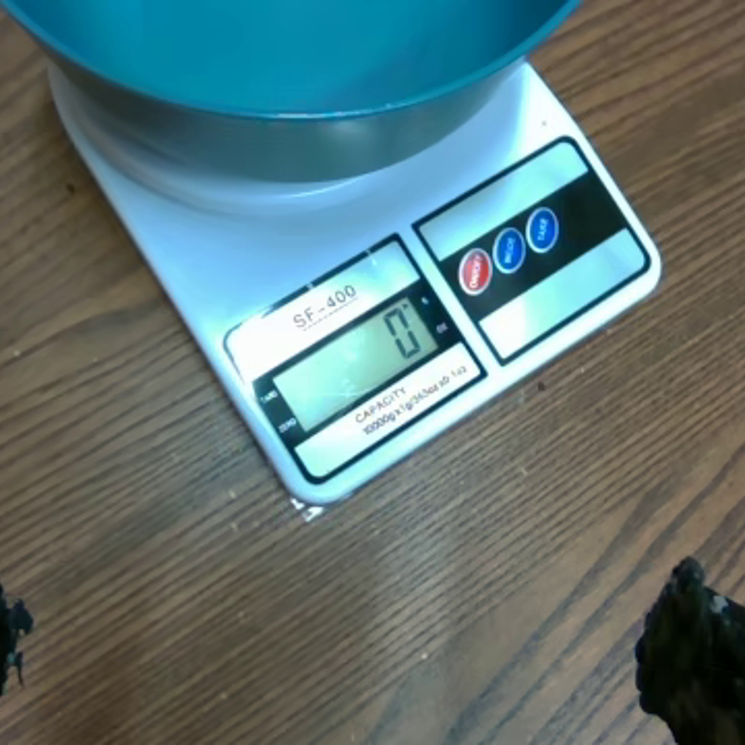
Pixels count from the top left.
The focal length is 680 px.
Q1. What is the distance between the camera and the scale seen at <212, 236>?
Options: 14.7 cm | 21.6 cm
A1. 21.6 cm

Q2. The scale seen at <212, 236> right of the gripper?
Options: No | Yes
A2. No

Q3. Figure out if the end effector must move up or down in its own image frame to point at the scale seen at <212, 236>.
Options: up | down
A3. up

